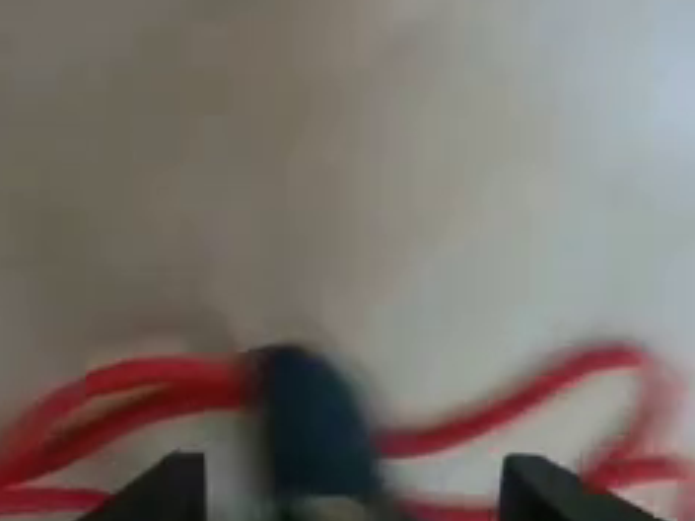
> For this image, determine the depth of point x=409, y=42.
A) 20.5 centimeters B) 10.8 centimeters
B
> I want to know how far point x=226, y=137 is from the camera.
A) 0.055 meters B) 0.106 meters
B
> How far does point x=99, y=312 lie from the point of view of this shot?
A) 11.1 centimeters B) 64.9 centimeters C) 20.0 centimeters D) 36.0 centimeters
A
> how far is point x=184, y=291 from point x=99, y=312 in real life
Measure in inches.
0.4 inches
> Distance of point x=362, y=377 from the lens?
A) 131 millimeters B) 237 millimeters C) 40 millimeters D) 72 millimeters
A
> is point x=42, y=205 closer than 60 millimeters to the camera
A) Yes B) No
B
